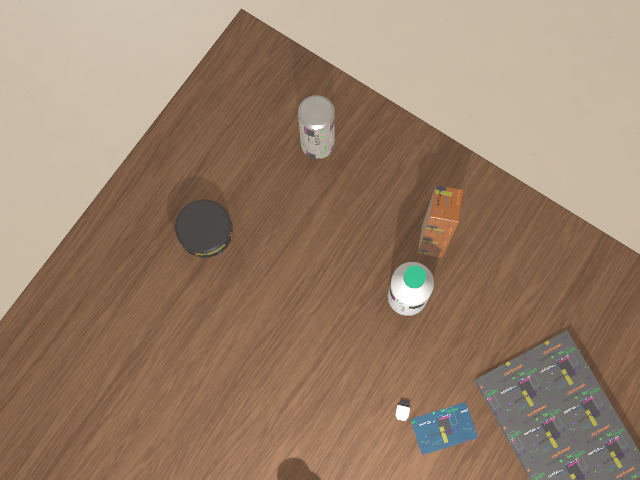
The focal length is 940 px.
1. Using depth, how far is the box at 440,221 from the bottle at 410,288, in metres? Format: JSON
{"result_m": 0.11}
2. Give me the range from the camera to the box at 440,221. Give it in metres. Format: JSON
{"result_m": 1.26}
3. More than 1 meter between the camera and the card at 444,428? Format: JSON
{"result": true}
